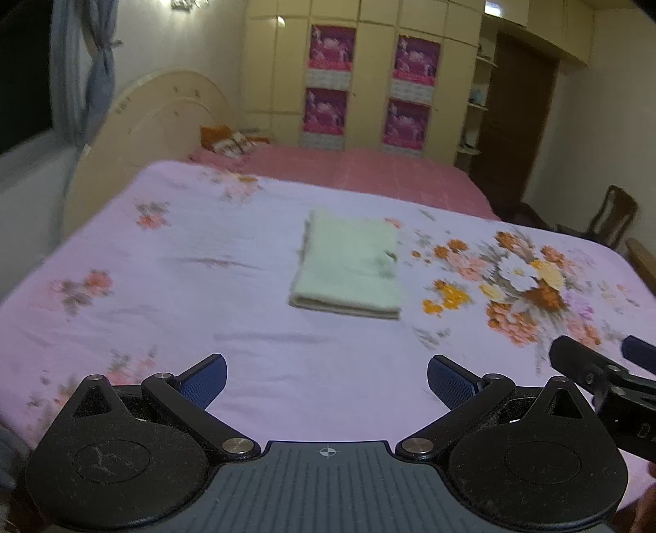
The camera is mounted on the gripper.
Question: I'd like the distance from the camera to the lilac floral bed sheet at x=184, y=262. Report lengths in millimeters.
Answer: around 536 millimeters

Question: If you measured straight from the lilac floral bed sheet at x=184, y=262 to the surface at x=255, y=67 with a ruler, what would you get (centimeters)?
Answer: around 257.0 centimeters

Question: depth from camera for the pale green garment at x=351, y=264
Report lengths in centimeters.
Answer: around 54.4 centimeters

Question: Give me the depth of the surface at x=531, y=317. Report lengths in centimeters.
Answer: around 52.5 centimeters

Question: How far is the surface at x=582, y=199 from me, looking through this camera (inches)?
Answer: around 84.3 inches

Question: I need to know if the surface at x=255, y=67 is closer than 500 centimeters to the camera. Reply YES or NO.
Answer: YES

